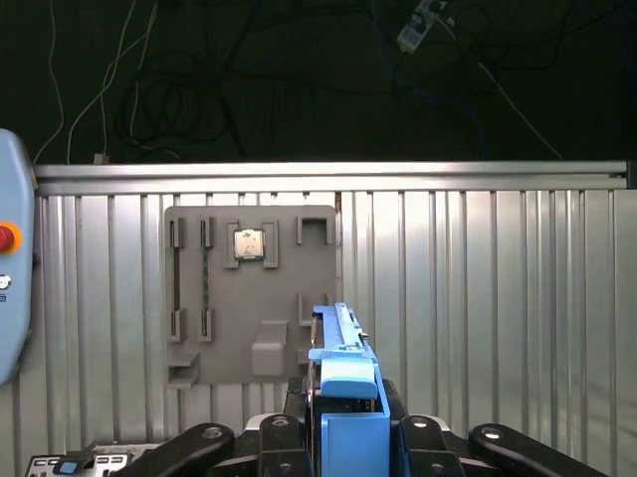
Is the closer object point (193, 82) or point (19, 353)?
point (19, 353)

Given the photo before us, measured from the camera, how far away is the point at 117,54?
1.30 metres

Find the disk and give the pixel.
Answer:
(340, 342)

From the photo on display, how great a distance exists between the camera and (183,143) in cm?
130.9

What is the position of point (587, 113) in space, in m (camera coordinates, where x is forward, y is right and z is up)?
(1.378, 0.953, 0.461)

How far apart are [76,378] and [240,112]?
103.3 cm

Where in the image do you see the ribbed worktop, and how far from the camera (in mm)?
[497, 298], 507 mm

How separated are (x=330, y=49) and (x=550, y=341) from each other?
116.3 cm

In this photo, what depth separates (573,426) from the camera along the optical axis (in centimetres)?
51.3

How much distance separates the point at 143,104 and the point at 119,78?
12.0 centimetres

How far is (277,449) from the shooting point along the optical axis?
0.09 m

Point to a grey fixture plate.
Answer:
(249, 288)

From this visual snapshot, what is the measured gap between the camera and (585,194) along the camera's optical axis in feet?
1.68

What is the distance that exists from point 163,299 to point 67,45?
4.149ft

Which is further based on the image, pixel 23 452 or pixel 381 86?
pixel 381 86

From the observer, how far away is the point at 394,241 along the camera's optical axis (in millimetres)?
500

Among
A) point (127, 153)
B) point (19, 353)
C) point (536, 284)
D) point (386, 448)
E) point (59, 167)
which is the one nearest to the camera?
point (386, 448)

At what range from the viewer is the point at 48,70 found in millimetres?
1291

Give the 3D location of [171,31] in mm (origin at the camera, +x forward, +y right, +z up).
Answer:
(1302, -491, 711)

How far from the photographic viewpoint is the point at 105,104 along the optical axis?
1298 millimetres
